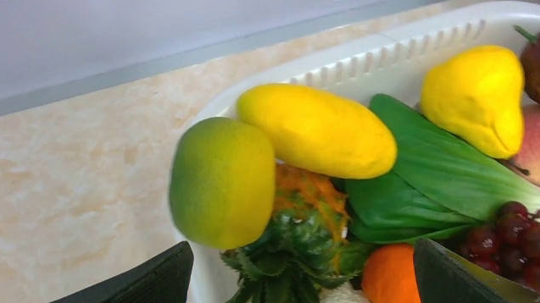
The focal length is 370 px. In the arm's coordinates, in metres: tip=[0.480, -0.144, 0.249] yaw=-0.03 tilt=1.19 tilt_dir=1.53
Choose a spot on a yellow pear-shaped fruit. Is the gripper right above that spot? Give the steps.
Yellow pear-shaped fruit: at (472, 88)
Spot straight below the gripper: (303, 275)
Error right in the picture: about 0.119 m
Error up in the picture: about 0.129 m
Picture right, in the arm's axes = (cos(yaw), sin(yaw)) = (cos(-0.03), sin(-0.03)) = (1.000, -0.030)
Picture up, in the arm's axes = (-sin(yaw), cos(yaw)) = (0.030, 1.000)
Move = error right * picture right + error up * picture up = 0.119 * (1.000, -0.030) + 0.129 * (0.030, 1.000) = (0.123, 0.125) m
Target = tip + move = (0.480, -0.144) + (0.123, 0.125) = (0.603, -0.019) m
Distance to move = sqrt(0.123^2 + 0.125^2) = 0.175 m
Lined up (within 0.02 m)? 0.175 >= 0.02, so no
